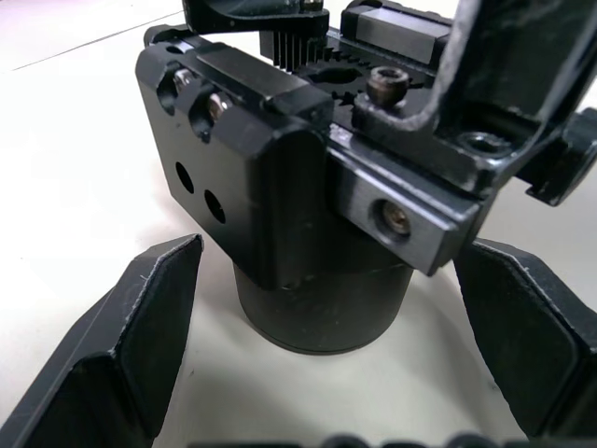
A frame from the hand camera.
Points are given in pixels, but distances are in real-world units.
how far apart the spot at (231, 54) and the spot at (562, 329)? About 2.9 in
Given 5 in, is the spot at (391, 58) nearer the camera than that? Yes
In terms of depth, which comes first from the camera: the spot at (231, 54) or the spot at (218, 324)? The spot at (231, 54)
